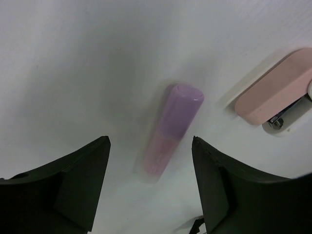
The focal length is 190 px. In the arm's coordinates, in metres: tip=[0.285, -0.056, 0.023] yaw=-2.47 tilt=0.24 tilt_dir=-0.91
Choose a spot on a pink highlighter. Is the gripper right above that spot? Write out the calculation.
Pink highlighter: pixel (171, 132)
Where the gripper would land: (150, 125)
Offset right in the picture: about 0.019 m
Offset up in the picture: about 0.006 m, after correcting for the viewing angle (in raw pixels, the point is below the landing spot)
Picture right, in the arm's axes = (cos(yaw), sin(yaw)) = (cos(-2.47), sin(-2.47)) = (-0.783, -0.622)
Picture up, in the arm's axes = (-sin(yaw), cos(yaw)) = (0.622, -0.783)
Move = offset right * picture right + offset up * picture up = 0.019 * (-0.783, -0.622) + 0.006 * (0.622, -0.783) = (-0.011, -0.017) m
New position = tip + move = (0.285, -0.056) + (-0.011, -0.017) = (0.274, -0.073) m
Length of the move = sqrt((-0.011)^2 + (-0.017)^2) = 0.02025 m
Lined up (within 0.02 m)? 0.02025 >= 0.02, so no
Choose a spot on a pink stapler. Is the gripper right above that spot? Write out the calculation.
Pink stapler: pixel (276, 94)
Where the gripper would land: (150, 125)
Offset right in the picture: about 0.086 m
Offset up in the picture: about 0.040 m
Picture right, in the arm's axes = (cos(yaw), sin(yaw)) = (cos(-2.47), sin(-2.47)) = (-0.783, -0.622)
Picture up, in the arm's axes = (-sin(yaw), cos(yaw)) = (0.622, -0.783)
Move = offset right * picture right + offset up * picture up = 0.086 * (-0.783, -0.622) + 0.040 * (0.622, -0.783) = (-0.042, -0.085) m
New position = tip + move = (0.285, -0.056) + (-0.042, -0.085) = (0.243, -0.141) m
Length of the move = sqrt((-0.042)^2 + (-0.085)^2) = 0.095 m
Lined up (within 0.02 m)? 0.095 >= 0.02, so no
